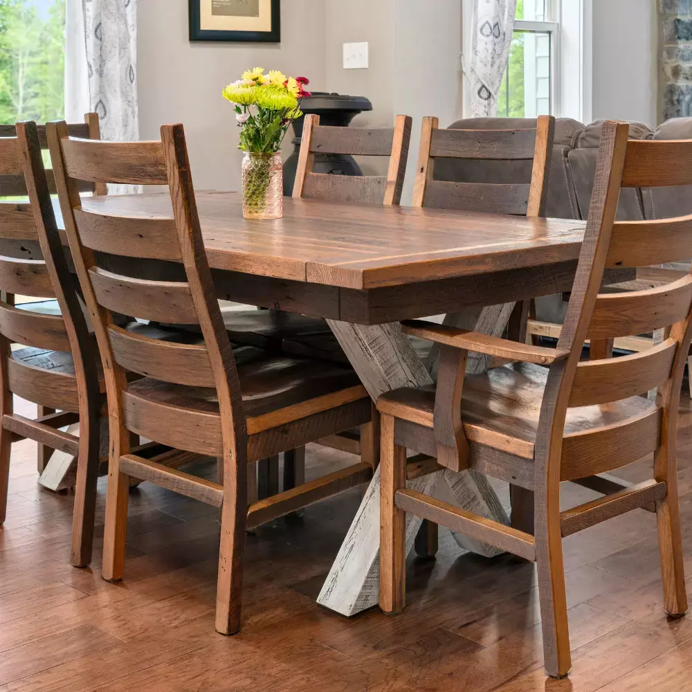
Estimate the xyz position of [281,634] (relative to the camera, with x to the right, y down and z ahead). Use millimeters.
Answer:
(-126, 561, 1854)

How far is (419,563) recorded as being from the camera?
86.0 inches

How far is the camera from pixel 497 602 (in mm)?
1987

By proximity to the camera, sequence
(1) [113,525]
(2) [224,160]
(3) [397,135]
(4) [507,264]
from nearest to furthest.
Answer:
1. (4) [507,264]
2. (1) [113,525]
3. (3) [397,135]
4. (2) [224,160]

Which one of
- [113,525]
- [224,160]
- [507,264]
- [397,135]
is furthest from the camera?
[224,160]

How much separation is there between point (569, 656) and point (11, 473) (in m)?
1.81

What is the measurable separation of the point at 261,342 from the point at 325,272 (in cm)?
90

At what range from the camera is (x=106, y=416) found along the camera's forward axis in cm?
219

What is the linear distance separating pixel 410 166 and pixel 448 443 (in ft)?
12.1

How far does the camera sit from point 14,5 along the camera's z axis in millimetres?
4598

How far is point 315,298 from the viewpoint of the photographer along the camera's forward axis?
1680mm

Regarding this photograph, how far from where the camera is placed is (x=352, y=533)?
2.03 metres

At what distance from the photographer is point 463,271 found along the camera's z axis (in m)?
1.65

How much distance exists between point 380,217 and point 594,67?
440 cm

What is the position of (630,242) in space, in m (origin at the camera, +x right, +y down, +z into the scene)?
(0.47, -0.17, 1.58)

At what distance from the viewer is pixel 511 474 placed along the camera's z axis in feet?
5.60

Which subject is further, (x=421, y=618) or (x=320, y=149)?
(x=320, y=149)

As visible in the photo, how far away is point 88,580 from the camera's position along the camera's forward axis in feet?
6.91

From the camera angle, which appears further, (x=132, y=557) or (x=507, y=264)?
(x=132, y=557)

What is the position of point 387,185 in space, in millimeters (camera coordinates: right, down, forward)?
(126, -482, 2873)

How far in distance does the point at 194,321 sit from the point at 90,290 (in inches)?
12.2

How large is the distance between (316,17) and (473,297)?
4.14 m
